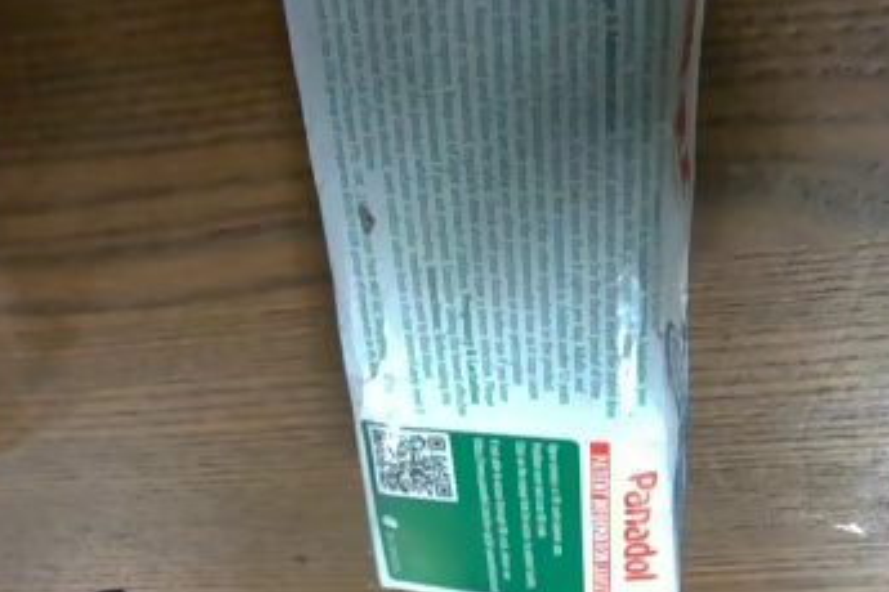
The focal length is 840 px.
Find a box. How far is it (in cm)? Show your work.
Position in the image: (498, 258)
Endpoints: (328, 243), (689, 243)
Apparent size = 689 - 328 = 361 px
Real size: about 4.9 cm
Distance = focal length * real size / apparent size = 840 * 4.9 / 361 = 11.4 cm
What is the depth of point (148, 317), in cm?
15.6
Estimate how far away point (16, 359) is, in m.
0.163
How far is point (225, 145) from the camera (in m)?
0.140
